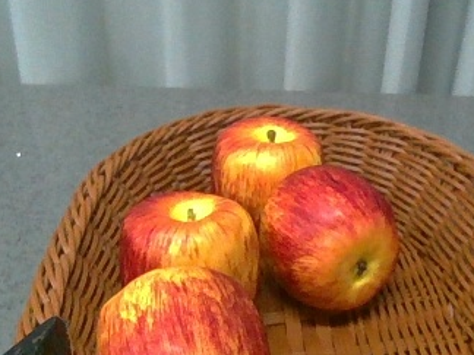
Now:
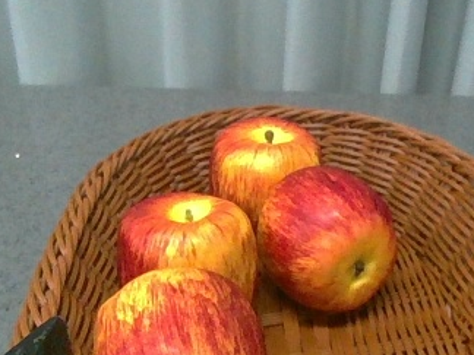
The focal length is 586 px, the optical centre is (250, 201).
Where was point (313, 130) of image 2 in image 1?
[315, 129]
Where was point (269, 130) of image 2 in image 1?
[272, 129]
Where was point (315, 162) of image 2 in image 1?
[317, 162]
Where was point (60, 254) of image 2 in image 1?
[63, 253]
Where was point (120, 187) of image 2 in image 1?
[122, 186]
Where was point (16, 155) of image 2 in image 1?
[18, 154]
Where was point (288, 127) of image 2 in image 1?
[290, 127]
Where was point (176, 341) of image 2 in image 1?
[179, 339]
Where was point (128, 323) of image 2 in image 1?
[131, 322]
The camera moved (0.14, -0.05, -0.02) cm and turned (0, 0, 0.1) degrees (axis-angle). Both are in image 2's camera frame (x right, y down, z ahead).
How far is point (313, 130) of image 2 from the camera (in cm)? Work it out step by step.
Same point in image 1: (315, 129)
Lens distortion: small
Corrected for the turn = (315, 129) rotated by (0, 0, -0.1) degrees = (315, 129)
Parallax in x = 315 - 313 = 2 px, too small to triangulate
Depth by eye ≈ 41.0 cm
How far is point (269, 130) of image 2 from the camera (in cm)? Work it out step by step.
Same point in image 1: (272, 129)
Lens distortion: small
Corrected for the turn = (272, 129) rotated by (0, 0, -0.1) degrees = (272, 129)
Parallax in x = 272 - 269 = 3 px, too small to triangulate
Depth by eye ≈ 34.9 cm
